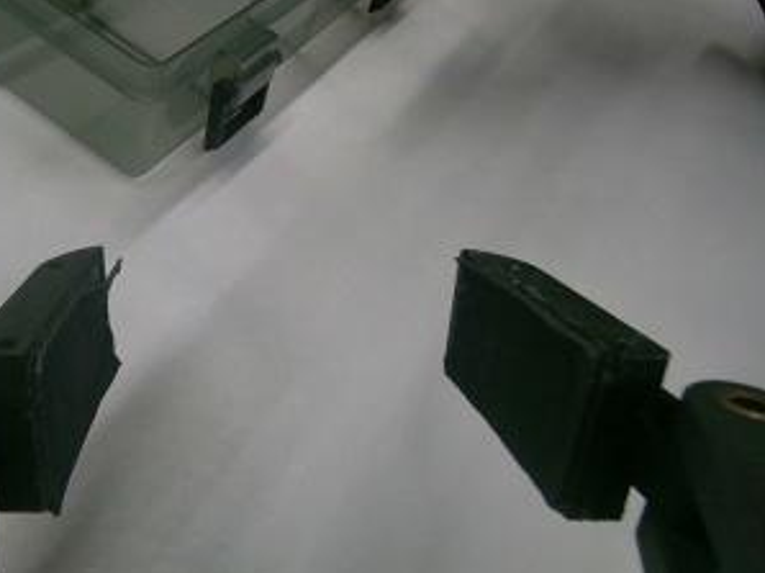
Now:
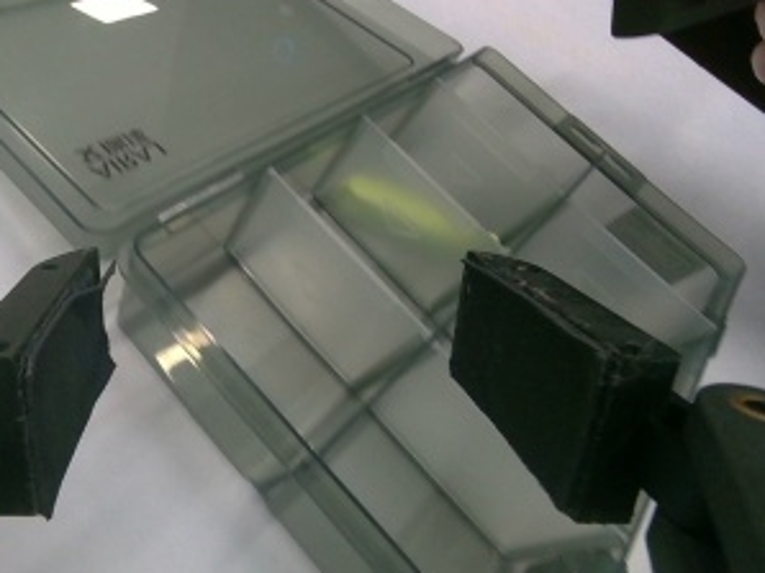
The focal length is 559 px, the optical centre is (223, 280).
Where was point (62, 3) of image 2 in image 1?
out of view
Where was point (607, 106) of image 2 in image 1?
out of view
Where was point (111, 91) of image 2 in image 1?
out of view
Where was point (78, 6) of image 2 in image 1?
out of view
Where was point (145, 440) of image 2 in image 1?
out of view
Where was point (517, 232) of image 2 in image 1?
out of view
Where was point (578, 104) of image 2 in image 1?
out of view
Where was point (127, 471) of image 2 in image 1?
out of view
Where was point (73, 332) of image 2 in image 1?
on the gripper
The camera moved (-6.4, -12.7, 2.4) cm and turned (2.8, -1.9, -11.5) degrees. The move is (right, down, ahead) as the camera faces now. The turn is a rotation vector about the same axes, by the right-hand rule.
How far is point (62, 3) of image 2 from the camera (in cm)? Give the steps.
Same point in image 1: out of view, so can't triangulate
Depth ≈ 23.0 cm
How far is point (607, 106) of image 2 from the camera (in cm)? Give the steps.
Same point in image 1: out of view, so can't triangulate
Depth ≈ 32.7 cm
